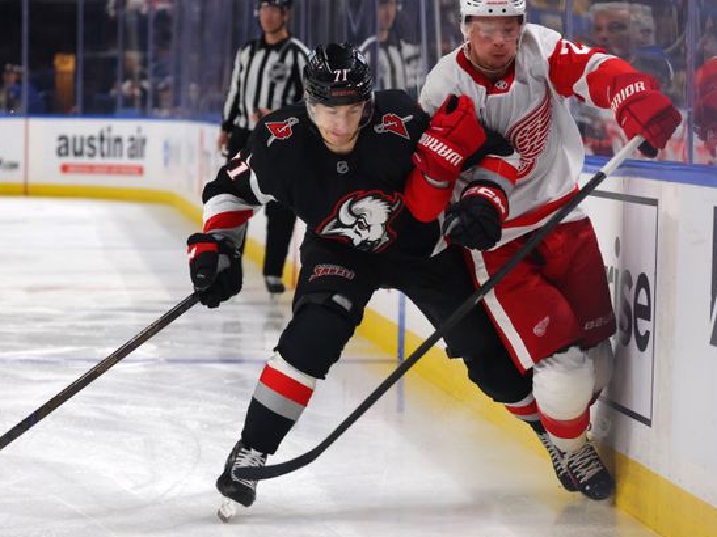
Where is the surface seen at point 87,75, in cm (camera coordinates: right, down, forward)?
(-276, -197, 3175)

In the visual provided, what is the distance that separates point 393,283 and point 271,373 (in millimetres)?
473

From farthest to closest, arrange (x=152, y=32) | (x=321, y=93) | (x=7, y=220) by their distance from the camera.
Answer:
(x=152, y=32)
(x=7, y=220)
(x=321, y=93)

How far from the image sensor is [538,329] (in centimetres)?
706

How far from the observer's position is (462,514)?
7114 millimetres

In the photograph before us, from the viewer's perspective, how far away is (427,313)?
7397mm

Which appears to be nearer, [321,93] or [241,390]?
[321,93]

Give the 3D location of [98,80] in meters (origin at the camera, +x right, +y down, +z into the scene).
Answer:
(-2.63, -1.91, 31.62)

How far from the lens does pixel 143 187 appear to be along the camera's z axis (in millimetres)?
29328

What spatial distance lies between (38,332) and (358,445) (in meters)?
4.52

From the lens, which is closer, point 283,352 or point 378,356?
point 283,352

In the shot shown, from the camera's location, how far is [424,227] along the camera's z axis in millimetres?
7104

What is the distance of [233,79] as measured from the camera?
1553cm

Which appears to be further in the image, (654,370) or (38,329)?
(38,329)

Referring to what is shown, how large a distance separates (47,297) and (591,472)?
8158mm

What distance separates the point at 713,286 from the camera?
6346 millimetres

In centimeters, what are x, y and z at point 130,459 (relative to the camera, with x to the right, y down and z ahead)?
(-60, 50, 819)

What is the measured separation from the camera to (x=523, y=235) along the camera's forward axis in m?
7.37

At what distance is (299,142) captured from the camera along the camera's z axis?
674 cm

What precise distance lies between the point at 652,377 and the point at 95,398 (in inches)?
129

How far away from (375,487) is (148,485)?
0.55m

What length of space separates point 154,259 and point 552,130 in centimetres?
1147

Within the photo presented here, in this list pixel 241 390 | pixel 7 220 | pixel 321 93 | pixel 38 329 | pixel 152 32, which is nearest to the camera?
pixel 321 93
